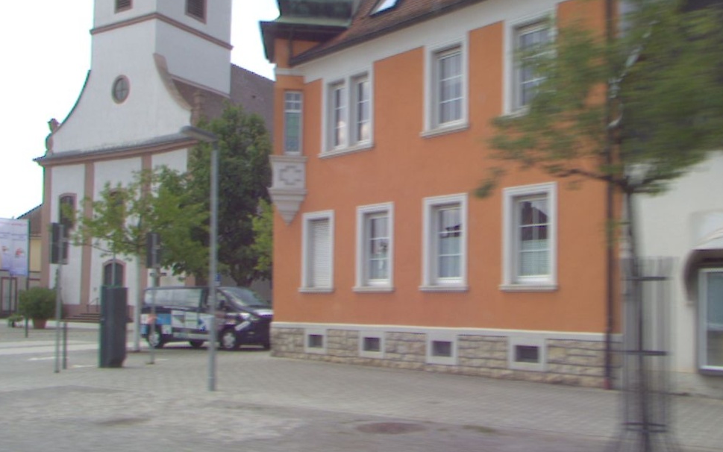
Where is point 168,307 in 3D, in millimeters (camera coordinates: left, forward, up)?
(6176, 24052, -2556)

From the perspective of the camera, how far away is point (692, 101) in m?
5.36

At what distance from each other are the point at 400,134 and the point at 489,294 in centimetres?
447

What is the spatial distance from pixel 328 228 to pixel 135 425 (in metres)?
10.8

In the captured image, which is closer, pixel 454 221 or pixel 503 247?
pixel 503 247

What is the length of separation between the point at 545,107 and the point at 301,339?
14340 mm

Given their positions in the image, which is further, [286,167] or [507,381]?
[286,167]

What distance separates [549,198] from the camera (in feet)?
46.5

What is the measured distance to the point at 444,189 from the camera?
16.1 metres

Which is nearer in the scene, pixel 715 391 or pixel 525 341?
pixel 715 391

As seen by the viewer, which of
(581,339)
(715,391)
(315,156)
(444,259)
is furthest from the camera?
(315,156)

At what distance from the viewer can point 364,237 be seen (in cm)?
1795

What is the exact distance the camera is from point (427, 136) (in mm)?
16533

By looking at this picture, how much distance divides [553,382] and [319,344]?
23.5ft

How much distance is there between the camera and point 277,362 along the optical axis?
17.8 metres

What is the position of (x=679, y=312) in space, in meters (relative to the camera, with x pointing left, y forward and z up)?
(-5.36, 11.93, -1.40)

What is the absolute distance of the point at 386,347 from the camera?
16887 millimetres

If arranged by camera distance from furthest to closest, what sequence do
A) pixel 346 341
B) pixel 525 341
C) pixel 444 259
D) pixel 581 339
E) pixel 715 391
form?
pixel 346 341 → pixel 444 259 → pixel 525 341 → pixel 581 339 → pixel 715 391

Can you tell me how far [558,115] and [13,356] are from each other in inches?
774

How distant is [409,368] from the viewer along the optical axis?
642 inches

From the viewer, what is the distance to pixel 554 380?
44.4ft

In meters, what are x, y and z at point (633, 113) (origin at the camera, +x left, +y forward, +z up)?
(-2.15, 5.73, 0.85)

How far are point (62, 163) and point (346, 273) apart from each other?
4310 cm
